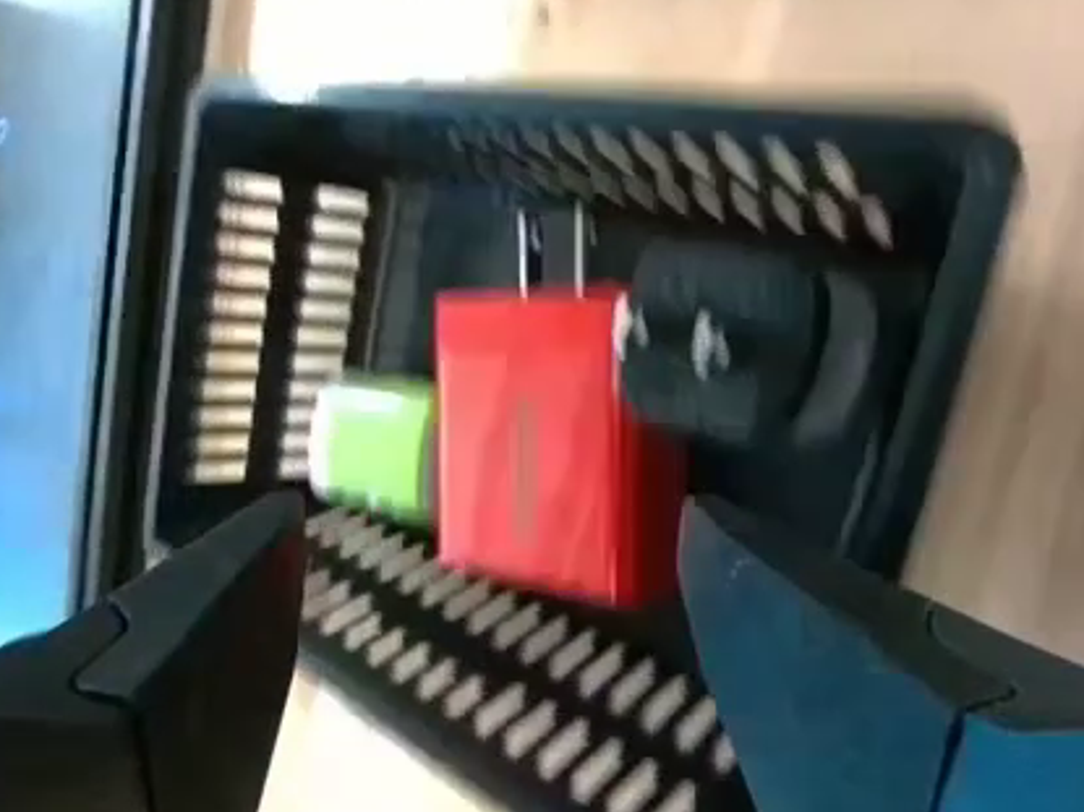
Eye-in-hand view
In reality, the red block near column 560, row 468 is 4.6 centimetres wide.
Of the green charger block near column 374, row 408 and the red block near column 560, row 468, the one in front from the camera's view is the red block.
Straight-line distance, the red block near column 560, row 468 to the green charger block near column 374, row 408: 5.1 centimetres.
